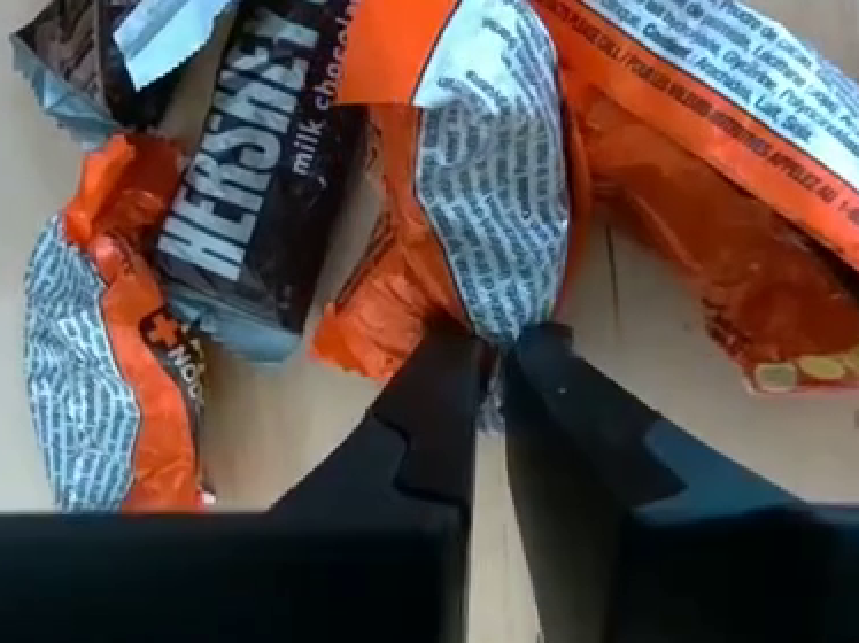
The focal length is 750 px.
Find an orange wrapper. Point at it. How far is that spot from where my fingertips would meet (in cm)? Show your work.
Where the fingertips would meet: at (506, 361), depth ≈ 10.9 cm
Orange wrapper: at (763, 171), depth ≈ 8.0 cm
Forward = object depth - fingertip depth = 8.0 - 10.9 = -2.9 cm
Right of the fingertips ≈ 2.5 cm
Down from the fingertips ≈ -2.5 cm
Total distance = sqrt(forward^2 + right^2 + down^2) = sqrt((-2.9)^2 + 2.5^2 + (-2.5)^2) = 4.6 cm
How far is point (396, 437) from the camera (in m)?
0.070
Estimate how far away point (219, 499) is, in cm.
13.9
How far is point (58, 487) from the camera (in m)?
0.127
